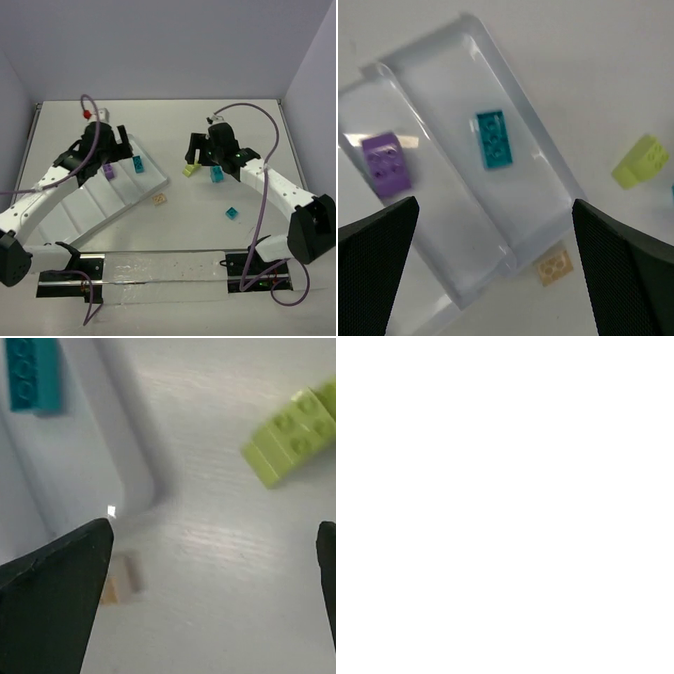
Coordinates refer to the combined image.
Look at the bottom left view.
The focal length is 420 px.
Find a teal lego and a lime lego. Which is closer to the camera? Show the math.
Teal lego: at (31, 368), depth ~ 31.4 cm
Lime lego: at (304, 429), depth ~ 23.3 cm
Comparison: 23.3 < 31.4
Answer: lime lego
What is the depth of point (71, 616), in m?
0.115
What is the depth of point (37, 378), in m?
0.319
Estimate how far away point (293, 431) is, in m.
0.235
